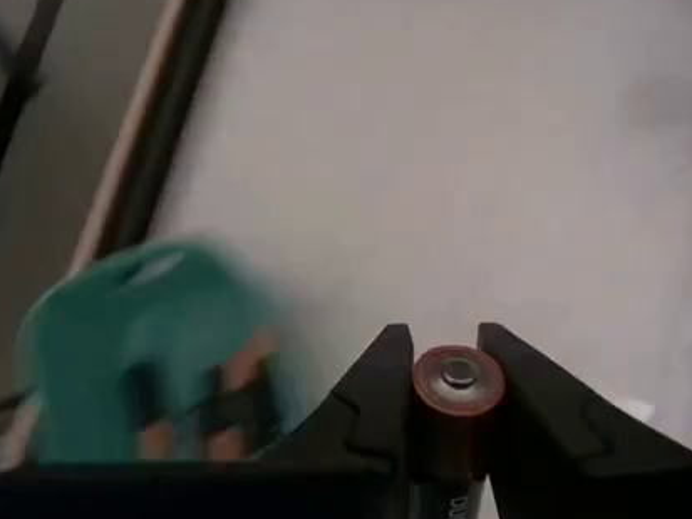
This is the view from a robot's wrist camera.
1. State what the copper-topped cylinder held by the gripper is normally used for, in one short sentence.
It is a battery, used to power small electronic devices.
2. What distance is the battery near <449, 389> from the camera at? A rough figure will do.
81 mm
3. Where along the depth axis is point <46, 354>, counting from the camera? A rough figure will do.
261 mm
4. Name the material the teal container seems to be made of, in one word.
Plastic
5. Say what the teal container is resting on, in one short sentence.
The teal container is on a whitish flat surface, near its edge.
6. Okay, point <211, 148> versus point <583, 176>: which one's closer to the camera?
Point <583, 176>
